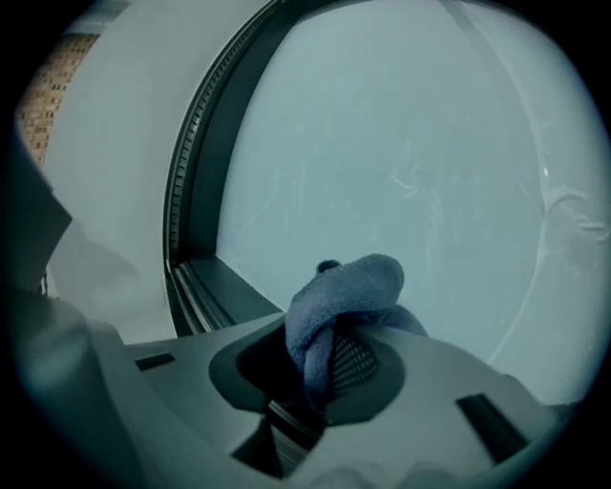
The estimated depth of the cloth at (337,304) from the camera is 72 mm.
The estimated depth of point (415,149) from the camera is 81 mm.
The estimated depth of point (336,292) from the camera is 74 mm.
